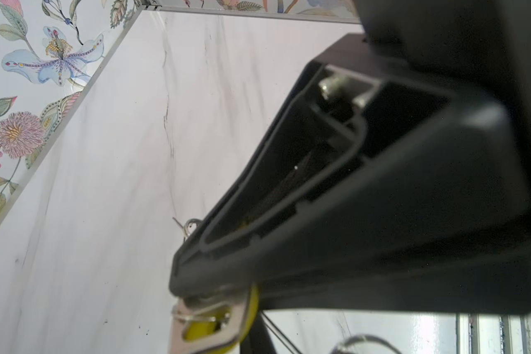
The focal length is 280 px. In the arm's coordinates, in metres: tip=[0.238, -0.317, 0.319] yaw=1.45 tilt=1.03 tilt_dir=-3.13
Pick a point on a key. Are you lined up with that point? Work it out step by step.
Key: at (203, 326)
Going straight down, the gripper lands at: (228, 314)
Offset right in the image ≈ -0.003 m
Offset up in the image ≈ -0.004 m
Image right, in the arm's axes = (cos(yaw), sin(yaw)) = (cos(1.45), sin(1.45)) = (0.121, 0.993)
Image up, in the arm's axes = (-sin(yaw), cos(yaw)) = (-0.993, 0.121)
Move = offset right · image right + offset up · image up = -0.003 · (0.121, 0.993) + (-0.004) · (-0.993, 0.121) = (0.004, -0.003) m
New position = tip + move = (0.238, -0.317) + (0.004, -0.003) = (0.242, -0.320) m
Length of the move = √(0.004² + (-0.003)²) = 0.005 m
Lined up (within 0.02 m)? 0.005 < 0.02, so yes
